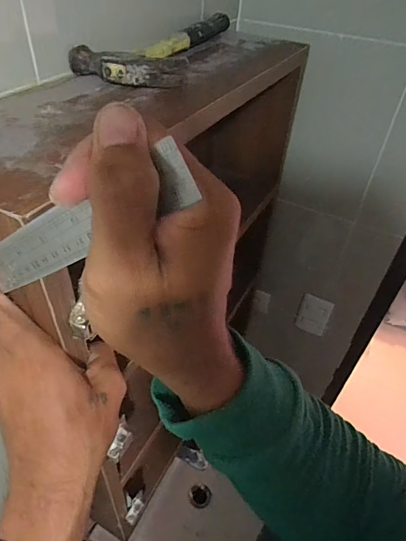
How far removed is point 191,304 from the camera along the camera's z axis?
161 millimetres

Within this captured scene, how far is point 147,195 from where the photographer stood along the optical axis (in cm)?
14.5

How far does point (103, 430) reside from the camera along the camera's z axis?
0.259 meters

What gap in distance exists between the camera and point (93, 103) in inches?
12.05

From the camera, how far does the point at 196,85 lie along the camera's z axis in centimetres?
35.4

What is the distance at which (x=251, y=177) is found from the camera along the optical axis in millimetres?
647

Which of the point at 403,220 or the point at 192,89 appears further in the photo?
the point at 403,220

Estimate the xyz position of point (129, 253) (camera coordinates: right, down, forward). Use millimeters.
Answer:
(-29, -7, 147)

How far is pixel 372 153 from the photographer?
61.7cm

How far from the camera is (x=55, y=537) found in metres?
0.227

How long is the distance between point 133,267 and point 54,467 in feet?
0.550

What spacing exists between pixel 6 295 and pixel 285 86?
465 millimetres

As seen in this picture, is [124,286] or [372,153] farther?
[372,153]

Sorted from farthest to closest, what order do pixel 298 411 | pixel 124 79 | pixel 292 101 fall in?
pixel 292 101 > pixel 124 79 > pixel 298 411

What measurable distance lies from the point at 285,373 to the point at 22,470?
0.179 meters

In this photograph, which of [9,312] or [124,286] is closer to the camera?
[124,286]

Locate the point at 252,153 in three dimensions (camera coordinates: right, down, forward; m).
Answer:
(0.082, -0.193, 0.625)

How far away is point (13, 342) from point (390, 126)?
587 mm

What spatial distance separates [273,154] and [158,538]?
2.784ft

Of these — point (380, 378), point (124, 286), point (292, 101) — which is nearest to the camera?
point (124, 286)

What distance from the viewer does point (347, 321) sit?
84.6cm

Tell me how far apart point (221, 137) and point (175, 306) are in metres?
0.540

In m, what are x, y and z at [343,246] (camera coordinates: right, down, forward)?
(0.281, -0.048, 0.758)
